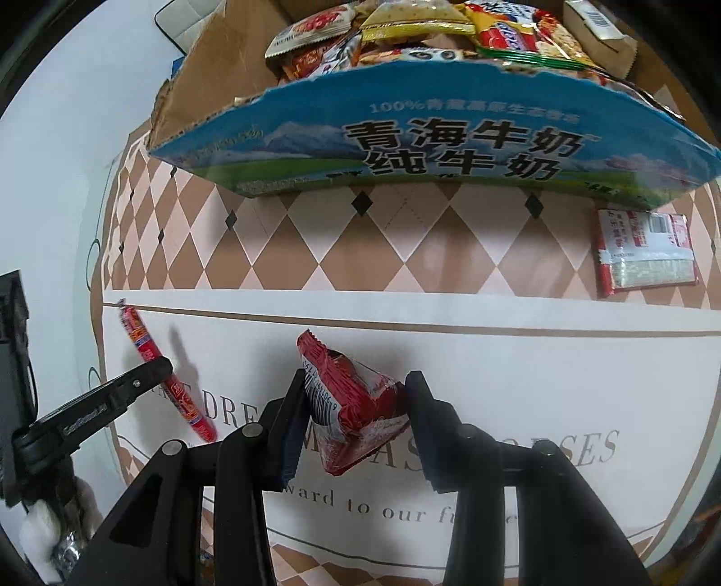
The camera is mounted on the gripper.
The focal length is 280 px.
> Could you estimate how far the spot at pixel (463, 466) is from the camera in millimeters? A rough figure will do.
61 millimeters.
> How far away from the viewer does the spot at pixel (332, 401) sit in millimeters? A rough figure will do.
92 millimeters.
> Looking at this photo, would you say the spot at pixel (463, 528) is nearer to the camera than the spot at pixel (272, 495)? Answer yes or no.
Yes.
> The spot at pixel (347, 454) is how far from the camera in millimeters? A rough figure will do.
96 millimeters.
> Which one is closer to the lens, the spot at pixel (240, 91) or the spot at pixel (484, 455), in this image?
The spot at pixel (484, 455).
> Tell me how far it is between the spot at pixel (463, 466) and the spot at pixel (463, 528). In millimeters, please. A rough figure will do.
19 millimeters.
